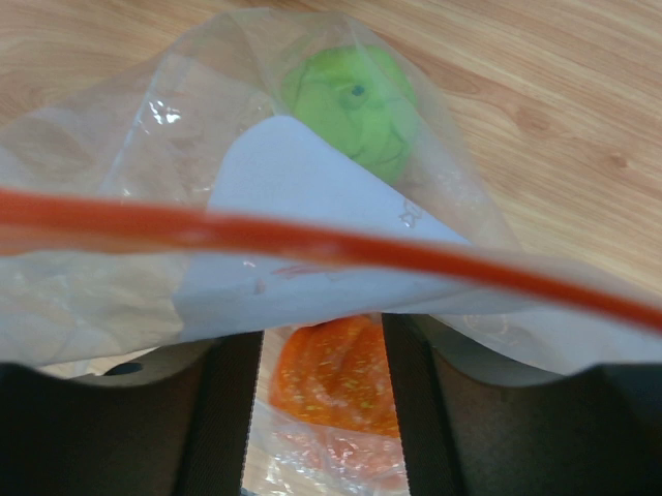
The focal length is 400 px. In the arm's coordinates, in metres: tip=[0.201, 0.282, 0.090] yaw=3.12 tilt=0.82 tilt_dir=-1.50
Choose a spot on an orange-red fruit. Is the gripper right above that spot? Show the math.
Orange-red fruit: pixel (331, 377)
Going straight down, the gripper lands at: (326, 296)
Offset right in the picture: about -0.001 m
Offset up in the picture: about -0.043 m
Picture right, in the arm's axes = (cos(yaw), sin(yaw)) = (cos(3.12), sin(3.12)) = (-1.000, 0.022)
Picture up, in the arm's axes = (-sin(yaw), cos(yaw)) = (-0.022, -1.000)
Move = offset right * picture right + offset up * picture up = -0.001 * (-1.000, 0.022) + (-0.043) * (-0.022, -1.000) = (0.002, 0.043) m
Target = tip + move = (0.201, 0.282) + (0.002, 0.043) = (0.203, 0.325) m
Length of the move = sqrt(0.002^2 + 0.043^2) = 0.043 m
Lined up (within 0.02 m)? 0.043 >= 0.02, so no
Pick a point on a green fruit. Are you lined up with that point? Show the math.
Green fruit: pixel (352, 103)
Going straight down, the gripper lands at: (326, 296)
Offset right in the picture: about 0.008 m
Offset up in the picture: about 0.090 m
Picture right, in the arm's axes = (cos(yaw), sin(yaw)) = (cos(3.12), sin(3.12)) = (-1.000, 0.022)
Picture up, in the arm's axes = (-sin(yaw), cos(yaw)) = (-0.022, -1.000)
Move = offset right * picture right + offset up * picture up = 0.008 * (-1.000, 0.022) + 0.090 * (-0.022, -1.000) = (-0.010, -0.090) m
Target = tip + move = (0.201, 0.282) + (-0.010, -0.090) = (0.191, 0.192) m
Length of the move = sqrt((-0.010)^2 + (-0.090)^2) = 0.091 m
Lined up (within 0.02 m)? 0.091 >= 0.02, so no
